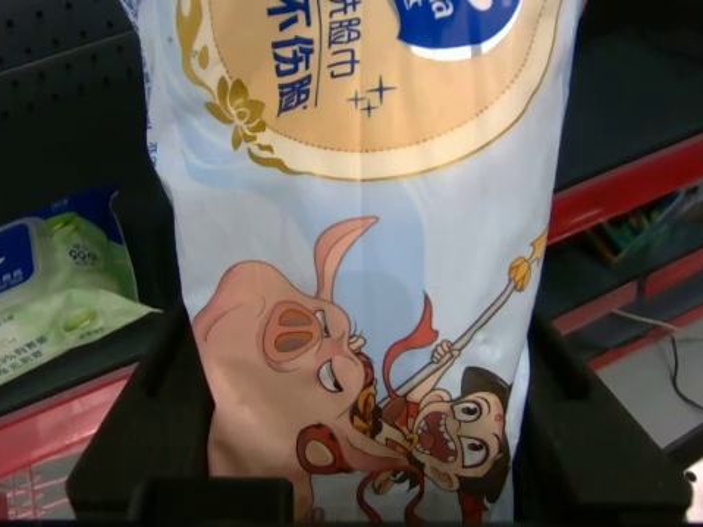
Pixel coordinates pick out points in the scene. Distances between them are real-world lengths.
<question>What is the direct line distance between pixel (402, 405) and pixel (558, 275)? A rough figure will do.</question>
<answer>about 795 mm</answer>
<question>How far is pixel (661, 426) located from pixel (9, 110)? A rough figure will do.</question>
<answer>about 1353 mm</answer>
<question>Determine whether pixel (683, 172) is located at a distance greater than 250 mm from the camera.</question>
<answer>yes</answer>
<question>Is pixel (583, 414) nearer the camera than pixel (661, 426) is?</question>
<answer>yes</answer>
